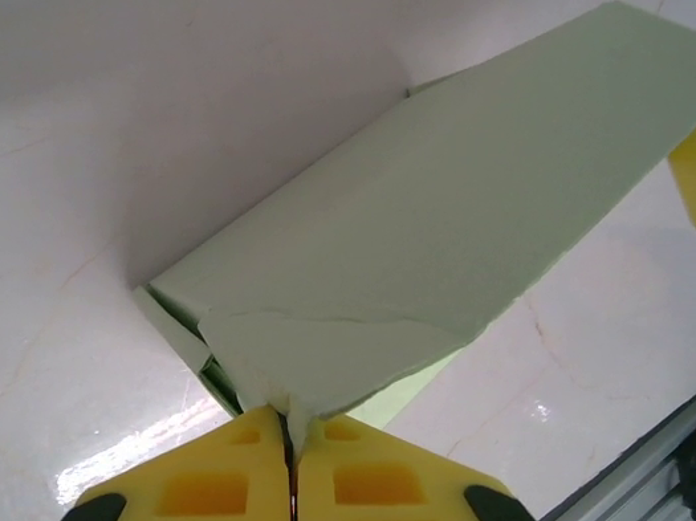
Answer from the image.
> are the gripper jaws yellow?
Yes, they're yellow.
> what's the forward distance to the paper box @ x=419, y=243 from the fingertips along the approach axis
Something like 2.7 centimeters.
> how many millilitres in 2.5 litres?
2500 mL
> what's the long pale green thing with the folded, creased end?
A paper or thin card box.
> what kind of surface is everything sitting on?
A pale, glossy surface with faint marble-like veins.
> In this wrist-cam shot, should you move up or down to point straight at the paper box @ x=419, y=243?
I'd say up.
> Must the end effector translate rightward to align with the paper box @ x=419, y=243?
Yes
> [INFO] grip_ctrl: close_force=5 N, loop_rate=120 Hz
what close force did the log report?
5 N
